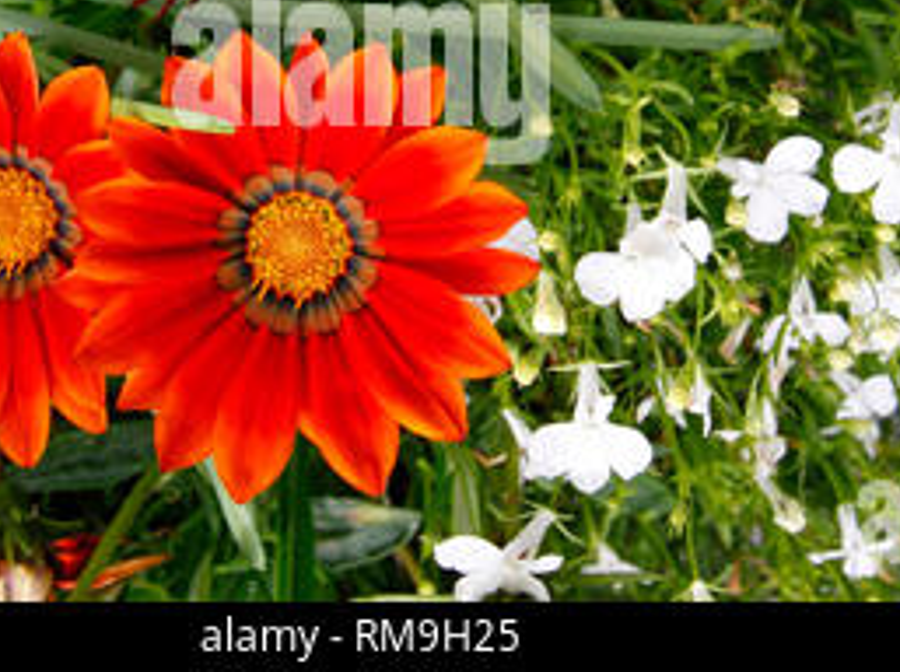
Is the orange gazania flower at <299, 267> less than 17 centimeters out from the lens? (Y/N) N
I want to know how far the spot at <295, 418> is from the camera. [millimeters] 284 millimeters
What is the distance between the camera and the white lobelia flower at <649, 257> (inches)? 11.2 inches
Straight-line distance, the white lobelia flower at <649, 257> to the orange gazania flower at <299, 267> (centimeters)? 6.0 centimeters
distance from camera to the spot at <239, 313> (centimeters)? 29.1 centimeters
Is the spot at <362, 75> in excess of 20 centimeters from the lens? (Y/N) Y
